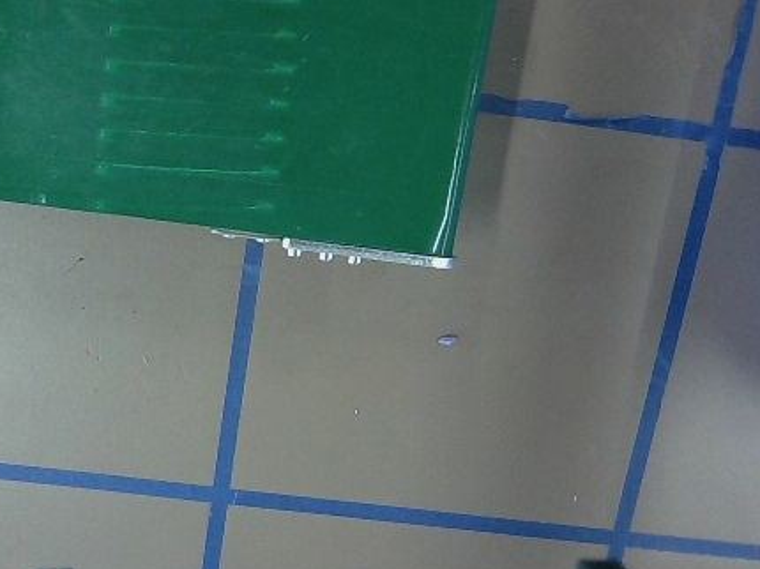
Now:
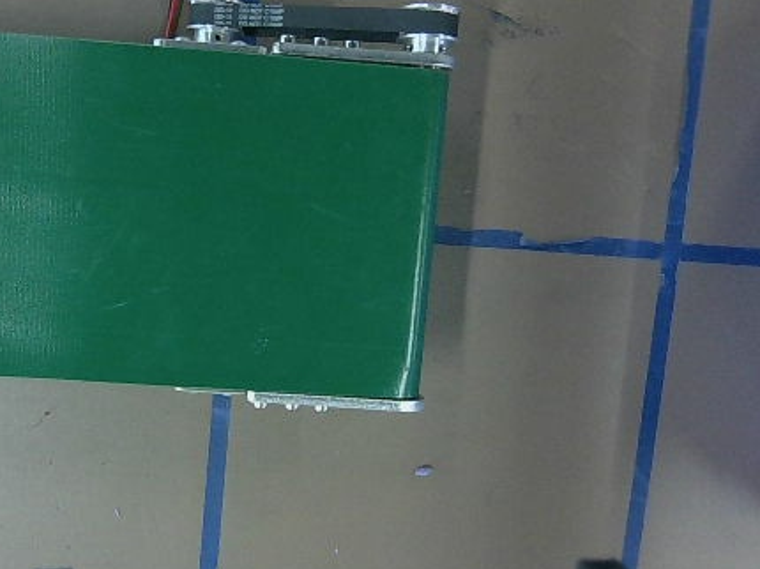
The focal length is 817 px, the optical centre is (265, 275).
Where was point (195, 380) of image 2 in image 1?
[231, 223]
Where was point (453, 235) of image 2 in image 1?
[497, 104]
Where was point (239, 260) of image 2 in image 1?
[283, 103]
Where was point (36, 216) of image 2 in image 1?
[82, 44]
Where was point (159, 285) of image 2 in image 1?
[202, 123]
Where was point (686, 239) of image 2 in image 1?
[735, 123]
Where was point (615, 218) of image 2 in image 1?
[665, 96]
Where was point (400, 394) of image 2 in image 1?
[434, 250]
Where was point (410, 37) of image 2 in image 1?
out of view
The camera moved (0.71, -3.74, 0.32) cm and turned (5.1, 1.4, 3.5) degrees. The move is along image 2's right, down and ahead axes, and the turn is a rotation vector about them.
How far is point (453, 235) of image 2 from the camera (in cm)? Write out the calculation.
Same point in image 1: (497, 104)
Lens distortion: small
With the camera's turn undone = (497, 104) rotated by (-5.1, -1.4, -3.5) degrees = (464, 167)
Parallax in y = 167 - 235 = -68 px
Pixels from centre = 167 - 275 = -108 px
Depth = (focal length * move down - pixels from centre * move ahead) / parallax = (817 * (-3.74) - (-108) * 0.32) / (-68) = (-3055.58 - (-34.56)) / (-68) = -3021.02 / (-68) = 44.4 cm
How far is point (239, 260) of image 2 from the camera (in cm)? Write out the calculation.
Same point in image 1: (283, 103)
Lens distortion: small
With the camera's turn undone = (283, 103) rotated by (-5.1, -1.4, -3.5) degrees = (255, 178)
Parallax in y = 178 - 260 = -82 px
Pixels from centre = 178 - 275 = -97 px
Depth = (focal length * move down - pixels from centre * move ahead) / parallax = (817 * (-3.74) - (-97) * 0.32) / (-82) = (-3055.58 - (-31.04)) / (-82) = -3024.54 / (-82) = 36.9 cm
